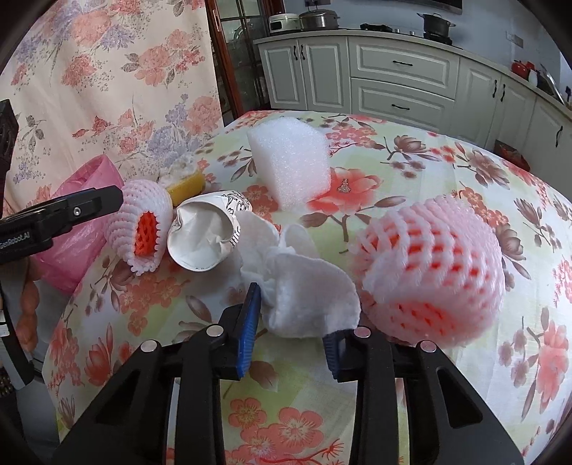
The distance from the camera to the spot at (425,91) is 96 cm.
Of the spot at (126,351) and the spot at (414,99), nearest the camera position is the spot at (126,351).
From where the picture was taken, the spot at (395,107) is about 118 cm away.
